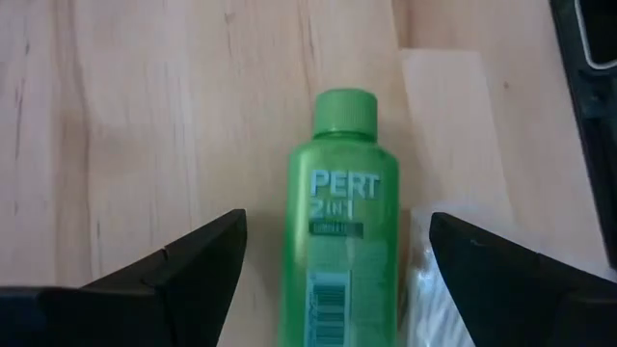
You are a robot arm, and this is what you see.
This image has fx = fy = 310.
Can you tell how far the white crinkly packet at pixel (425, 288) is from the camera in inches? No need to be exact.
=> 4 in
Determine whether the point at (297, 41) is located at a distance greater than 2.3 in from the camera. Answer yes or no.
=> Yes
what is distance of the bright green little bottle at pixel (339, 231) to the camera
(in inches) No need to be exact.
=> 4 in
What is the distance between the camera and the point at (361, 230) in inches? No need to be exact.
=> 4 in
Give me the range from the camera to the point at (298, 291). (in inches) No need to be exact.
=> 4 in
